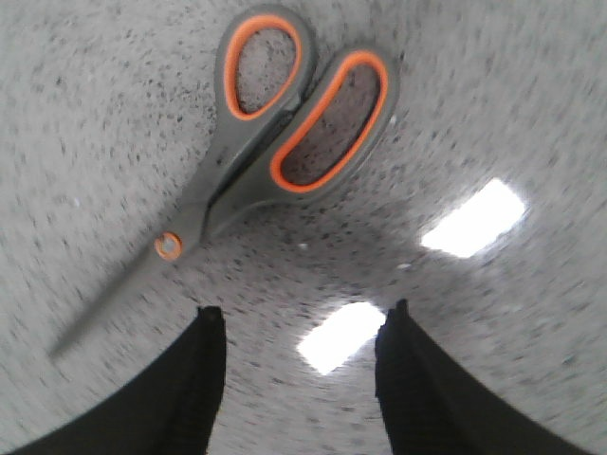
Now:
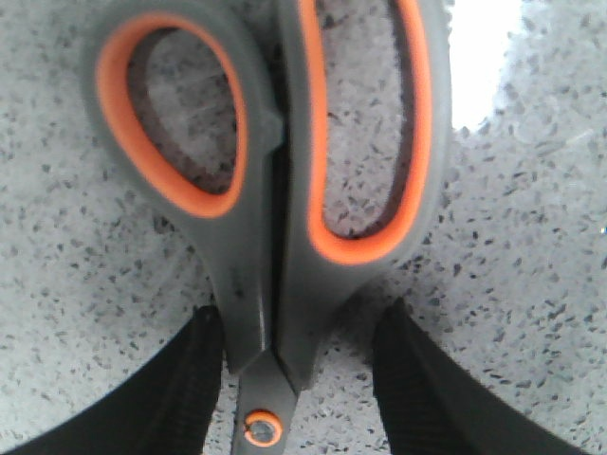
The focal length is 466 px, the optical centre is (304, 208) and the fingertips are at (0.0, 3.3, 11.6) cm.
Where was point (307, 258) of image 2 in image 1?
[262, 169]
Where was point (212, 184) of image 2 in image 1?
[248, 109]
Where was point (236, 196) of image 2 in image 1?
[253, 118]
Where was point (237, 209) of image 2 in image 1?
[249, 122]
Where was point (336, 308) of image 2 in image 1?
[256, 205]
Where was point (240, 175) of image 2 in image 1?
[262, 111]
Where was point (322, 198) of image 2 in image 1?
[290, 150]
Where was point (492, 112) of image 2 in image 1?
[389, 172]
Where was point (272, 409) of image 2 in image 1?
[182, 238]
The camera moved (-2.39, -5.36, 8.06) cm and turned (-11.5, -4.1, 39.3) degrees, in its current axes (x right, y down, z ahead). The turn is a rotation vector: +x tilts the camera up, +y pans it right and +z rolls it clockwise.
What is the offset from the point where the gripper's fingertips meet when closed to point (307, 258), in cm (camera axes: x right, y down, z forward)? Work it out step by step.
Same point in image 1: (262, 169)
Lens distortion: small
With the camera's turn undone = (262, 169) rotated by (11.5, 4.1, -39.3) degrees = (245, 106)
Parallax in y = 106 - 258 = -152 px
Pixels from centre = 106 - 208 = -102 px
Depth = (focal length * move down - pixels from centre * move ahead) / parallax = (466 * (-5.36) - (-102) * 8.06) / (-152) = (-2497.76 - (-822.12)) / (-152) = -1675.64 / (-152) = 11.0 cm
Right of the camera = (x - centre x) * depth / focal length = (307 - 304) * 11.0 / 466 = 0.1 cm
Down from the camera = (y - centre y) * depth / focal length = (258 - 208) * 11.0 / 466 = 1.2 cm
Offset = (right, down, depth) - fingertips = (0.1, 1.2, 11.0) - (0.0, 3.3, 11.6) = (0.1, -2.1, -0.6) cm
Between the fingers? no
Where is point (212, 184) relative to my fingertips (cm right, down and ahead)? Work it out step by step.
Same point in image 1: (248, 109)
Lens distortion: small
With the camera's turn undone = (248, 109) rotated by (11.5, 4.1, -39.3) degrees = (193, 66)
Parallax in y = 66 - 184 = -118 px
Pixels from centre = 66 - 208 = -142 px
Depth = (focal length * move down - pixels from centre * move ahead) / parallax = (466 * (-5.36) - (-142) * 8.06) / (-118) = (-2497.76 - (-1144.52)) / (-118) = -1353.24 / (-118) = 11.5 cm
Right of the camera = (x - centre x) * depth / focal length = (212 - 304) * 11.5 / 466 = -2.3 cm
Down from the camera = (y - centre y) * depth / focal length = (184 - 208) * 11.5 / 466 = -0.6 cm
Offset = (right, down, depth) - fingertips = (-2.3, -0.6, 11.5) - (0.0, 3.3, 11.6) = (-2.3, -3.9, -0.1) cm
Between the fingers? no
